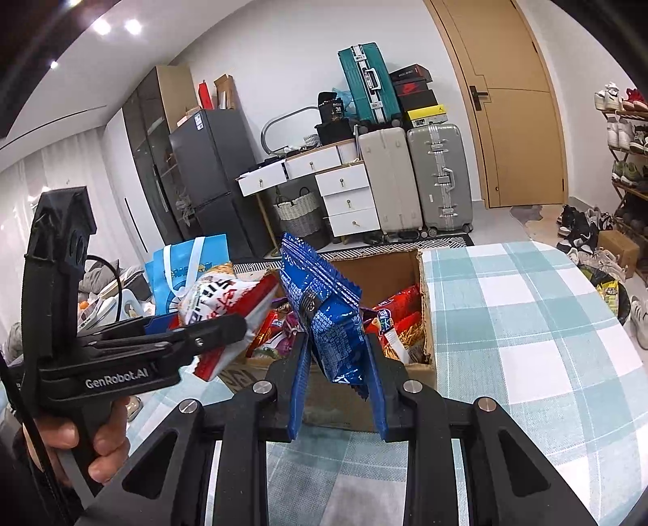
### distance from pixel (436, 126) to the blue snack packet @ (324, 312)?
161.6 cm.

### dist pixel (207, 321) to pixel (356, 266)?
18.3 cm.

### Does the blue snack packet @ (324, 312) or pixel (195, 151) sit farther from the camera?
Pixel (195, 151).

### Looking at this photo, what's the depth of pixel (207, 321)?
13.9 cm.

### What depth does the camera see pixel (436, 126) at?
123.4 cm.

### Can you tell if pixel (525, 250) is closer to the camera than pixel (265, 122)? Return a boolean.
True

